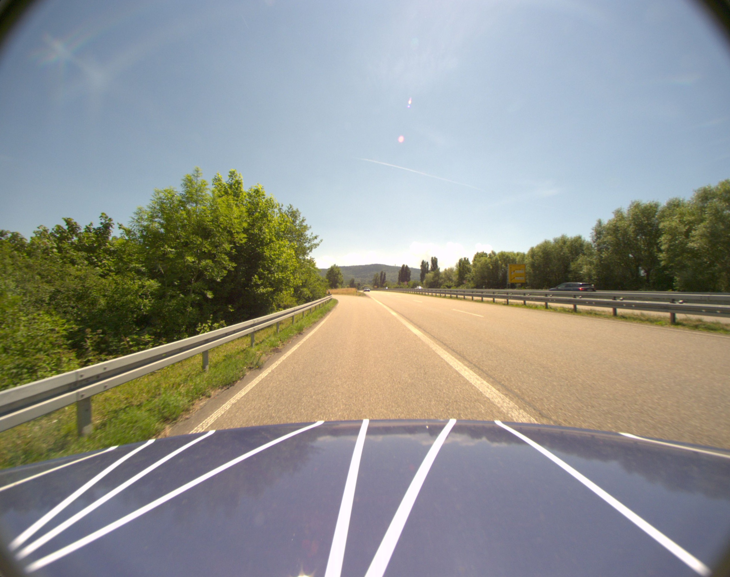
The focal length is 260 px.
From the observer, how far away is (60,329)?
4850 millimetres

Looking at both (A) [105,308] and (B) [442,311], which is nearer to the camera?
(A) [105,308]

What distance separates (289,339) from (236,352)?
5.46 ft

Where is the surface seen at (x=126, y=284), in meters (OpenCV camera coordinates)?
(-6.95, -0.20, 7.42)

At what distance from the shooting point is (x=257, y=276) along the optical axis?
10.4 m

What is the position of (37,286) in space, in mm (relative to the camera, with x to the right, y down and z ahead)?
(-7622, -117, 5936)

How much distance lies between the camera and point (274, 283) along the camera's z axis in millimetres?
11389

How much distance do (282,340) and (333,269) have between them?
237 feet

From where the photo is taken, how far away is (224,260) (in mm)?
8594

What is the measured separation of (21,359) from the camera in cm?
408

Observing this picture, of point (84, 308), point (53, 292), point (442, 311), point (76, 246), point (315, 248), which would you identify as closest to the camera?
point (53, 292)

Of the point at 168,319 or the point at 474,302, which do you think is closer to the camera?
the point at 168,319

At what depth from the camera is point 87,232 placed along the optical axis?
371 inches

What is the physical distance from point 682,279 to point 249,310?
3151 cm

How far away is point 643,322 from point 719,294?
51.6ft

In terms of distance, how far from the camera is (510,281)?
1750 inches

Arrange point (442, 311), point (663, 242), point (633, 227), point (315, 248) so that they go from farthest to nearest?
point (633, 227) > point (663, 242) > point (315, 248) > point (442, 311)

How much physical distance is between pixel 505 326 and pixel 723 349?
4.89 metres

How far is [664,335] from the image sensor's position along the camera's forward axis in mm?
7527

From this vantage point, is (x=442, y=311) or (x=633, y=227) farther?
(x=633, y=227)

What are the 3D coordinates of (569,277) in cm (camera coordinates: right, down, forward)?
(3124, -215, 3945)

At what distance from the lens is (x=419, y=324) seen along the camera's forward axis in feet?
34.9

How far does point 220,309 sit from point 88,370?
4695mm
